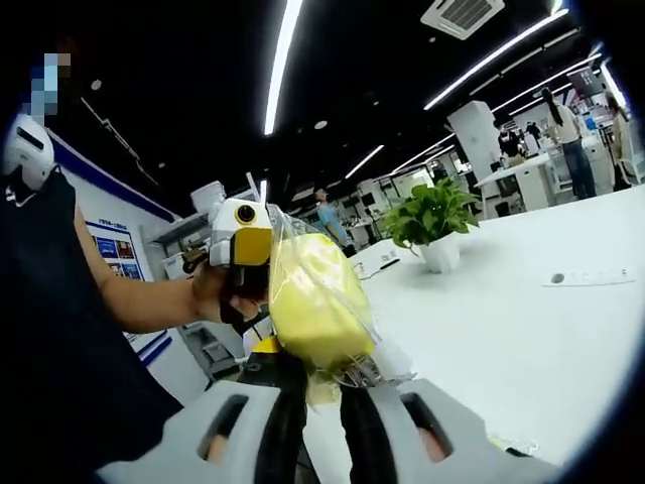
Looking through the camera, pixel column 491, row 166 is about 342.6cm away.
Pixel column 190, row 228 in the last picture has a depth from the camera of 226.9cm.
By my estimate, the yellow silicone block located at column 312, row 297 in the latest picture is 7.9cm from the camera.
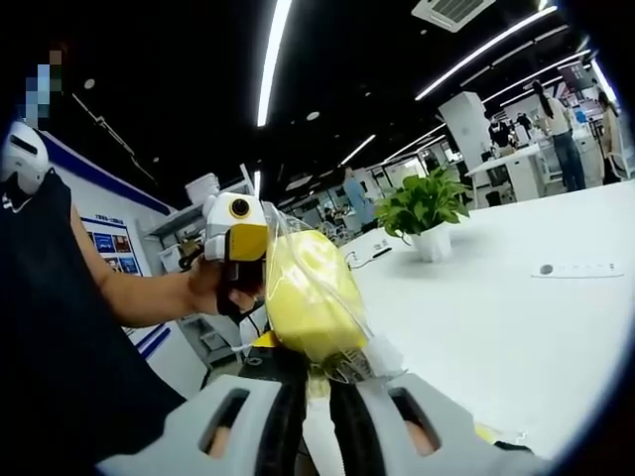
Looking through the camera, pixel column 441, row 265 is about 62.5cm away.
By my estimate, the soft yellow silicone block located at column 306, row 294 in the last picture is 7.8cm from the camera.
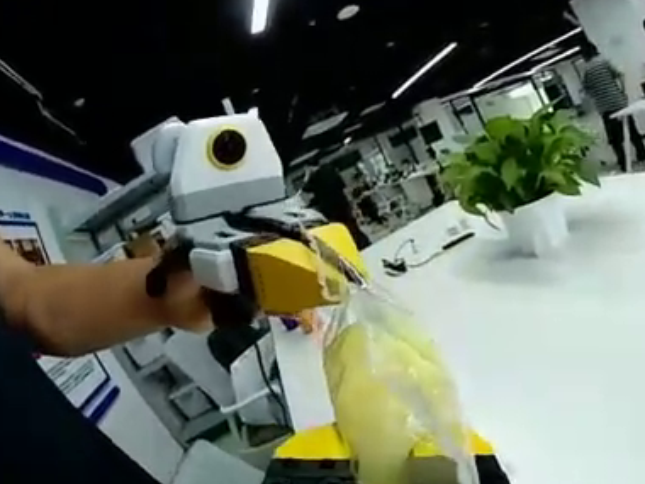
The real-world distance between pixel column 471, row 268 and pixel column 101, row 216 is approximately 249.5cm.
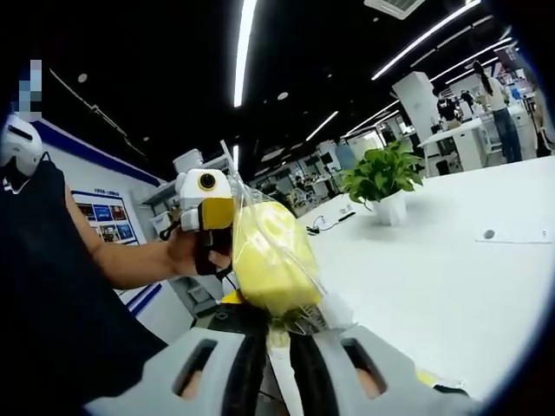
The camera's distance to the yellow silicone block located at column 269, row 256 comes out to 7.7cm.
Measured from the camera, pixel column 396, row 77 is 346.2cm away.
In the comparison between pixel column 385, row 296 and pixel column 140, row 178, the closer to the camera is pixel column 385, row 296.
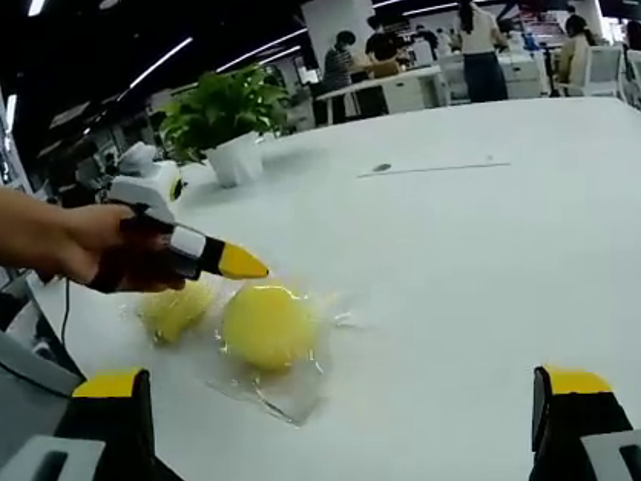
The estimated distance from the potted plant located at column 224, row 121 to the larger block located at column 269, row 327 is 68.3cm.
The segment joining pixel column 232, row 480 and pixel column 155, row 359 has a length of 20.1cm.
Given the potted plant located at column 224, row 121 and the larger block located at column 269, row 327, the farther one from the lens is the potted plant.
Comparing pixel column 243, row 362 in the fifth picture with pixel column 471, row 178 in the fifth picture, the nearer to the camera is pixel column 243, row 362 in the fifth picture.
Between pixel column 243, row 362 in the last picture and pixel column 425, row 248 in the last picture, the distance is 23.2cm.
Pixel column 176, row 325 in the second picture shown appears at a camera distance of 188.3cm.
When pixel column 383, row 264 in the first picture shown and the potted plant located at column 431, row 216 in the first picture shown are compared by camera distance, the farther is pixel column 383, row 264 in the first picture shown.
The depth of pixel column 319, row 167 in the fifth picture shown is 77.3cm.
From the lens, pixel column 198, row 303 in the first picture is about 23.6cm away.
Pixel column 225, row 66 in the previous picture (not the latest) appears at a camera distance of 181.0cm.
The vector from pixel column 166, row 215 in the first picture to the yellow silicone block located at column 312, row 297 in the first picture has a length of 376.4cm.
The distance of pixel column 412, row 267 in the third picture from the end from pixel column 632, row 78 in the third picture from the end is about 508.3cm.
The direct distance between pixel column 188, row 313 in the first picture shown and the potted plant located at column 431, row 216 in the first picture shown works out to 66.7cm.
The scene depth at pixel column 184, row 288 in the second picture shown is 23.7cm.
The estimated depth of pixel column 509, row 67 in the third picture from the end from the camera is 458.0cm.
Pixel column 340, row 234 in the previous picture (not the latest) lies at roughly 87.5cm from the camera.
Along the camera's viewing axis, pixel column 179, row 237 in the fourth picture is 21.6cm out.
